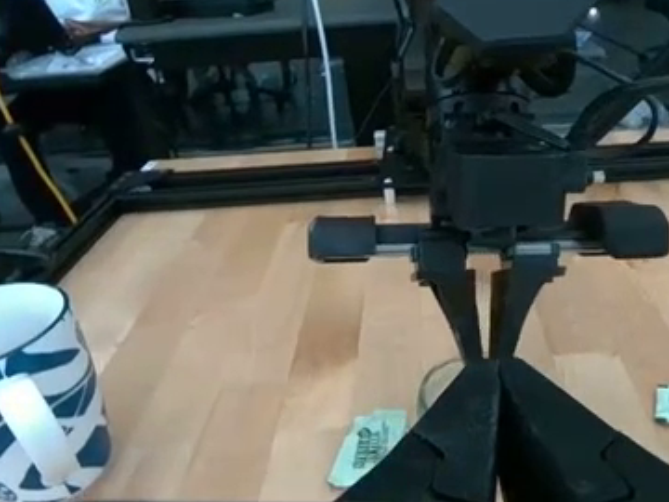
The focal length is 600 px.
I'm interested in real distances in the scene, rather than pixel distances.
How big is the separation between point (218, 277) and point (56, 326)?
24.9cm

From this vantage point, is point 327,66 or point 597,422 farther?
point 327,66

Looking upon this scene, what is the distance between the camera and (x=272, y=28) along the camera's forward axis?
99.3cm

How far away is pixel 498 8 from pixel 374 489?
8.39 inches

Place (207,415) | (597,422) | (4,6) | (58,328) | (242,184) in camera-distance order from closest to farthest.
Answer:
(597,422) < (58,328) < (207,415) < (242,184) < (4,6)

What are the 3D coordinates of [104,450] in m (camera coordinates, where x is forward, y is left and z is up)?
(0.384, 0.135, -0.121)

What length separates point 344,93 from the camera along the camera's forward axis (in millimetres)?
1053

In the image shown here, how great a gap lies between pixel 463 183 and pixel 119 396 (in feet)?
1.01

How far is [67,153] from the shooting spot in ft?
8.80

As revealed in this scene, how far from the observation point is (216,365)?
0.46 metres

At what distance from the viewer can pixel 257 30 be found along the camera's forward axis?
995 mm

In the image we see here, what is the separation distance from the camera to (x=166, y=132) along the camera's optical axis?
205.7cm

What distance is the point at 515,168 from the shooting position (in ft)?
0.81

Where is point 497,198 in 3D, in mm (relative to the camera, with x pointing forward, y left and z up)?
(252, -70, 23)

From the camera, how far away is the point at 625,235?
0.29m

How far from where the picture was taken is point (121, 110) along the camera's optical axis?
6.859 ft

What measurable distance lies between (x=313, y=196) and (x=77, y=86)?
56.62 inches

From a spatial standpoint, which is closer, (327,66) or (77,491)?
(77,491)

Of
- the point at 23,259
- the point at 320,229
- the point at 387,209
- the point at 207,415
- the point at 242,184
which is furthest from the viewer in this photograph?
the point at 242,184

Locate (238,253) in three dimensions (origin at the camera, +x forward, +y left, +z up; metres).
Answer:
(0.617, 0.090, -0.004)

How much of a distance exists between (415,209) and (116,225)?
0.33 meters

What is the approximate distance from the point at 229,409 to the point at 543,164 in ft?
0.89

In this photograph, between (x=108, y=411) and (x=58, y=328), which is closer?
(x=58, y=328)
